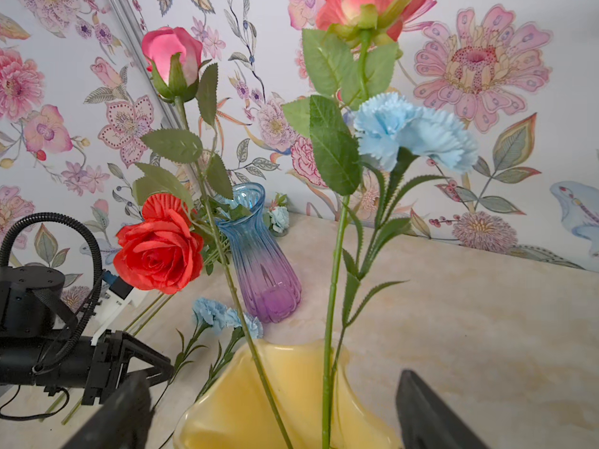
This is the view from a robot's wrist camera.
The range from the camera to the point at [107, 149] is 75.8 cm.
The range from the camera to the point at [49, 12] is 62.1 cm.
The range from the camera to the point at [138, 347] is 39.4 cm.
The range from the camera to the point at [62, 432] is 52.2 cm.
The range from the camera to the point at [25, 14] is 59.0 cm.
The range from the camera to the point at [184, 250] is 27.1 cm.
